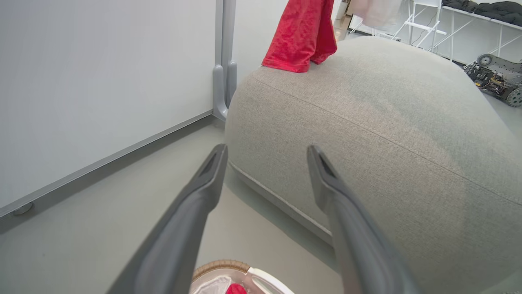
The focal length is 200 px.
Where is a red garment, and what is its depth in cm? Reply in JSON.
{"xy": [301, 37], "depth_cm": 36.5}
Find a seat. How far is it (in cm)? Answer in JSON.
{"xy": [387, 123], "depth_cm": 29.8}
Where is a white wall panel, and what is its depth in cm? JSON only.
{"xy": [102, 82], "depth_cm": 39.8}
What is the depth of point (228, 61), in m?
0.669
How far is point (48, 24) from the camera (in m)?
0.291
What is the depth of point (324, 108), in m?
0.327
